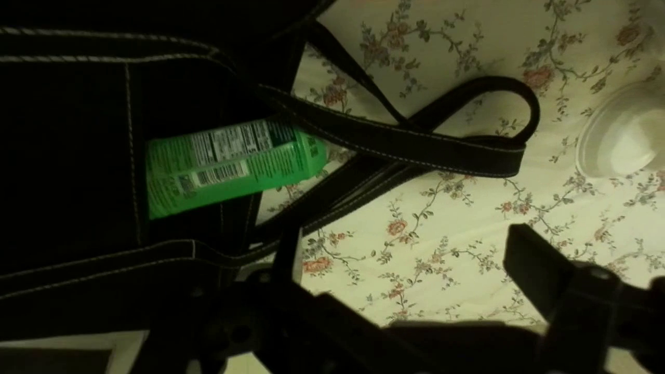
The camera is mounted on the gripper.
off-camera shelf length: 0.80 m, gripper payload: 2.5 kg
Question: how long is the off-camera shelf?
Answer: The off-camera shelf is 0.80 m long.

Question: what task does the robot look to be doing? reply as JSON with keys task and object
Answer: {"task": "putting an item into or taking it out of a bag", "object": "green package"}

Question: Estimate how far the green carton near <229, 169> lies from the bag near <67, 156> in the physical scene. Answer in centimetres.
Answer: Roughly 11.4 centimeters in a straight line.

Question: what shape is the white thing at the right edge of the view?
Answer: round, like a shallow cup or bowl

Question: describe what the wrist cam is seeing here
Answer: A black bag with light stitching lies on a floral cloth with a green package in its pocket, a white round container off to the right, and dark gripper fingers along the bottom.

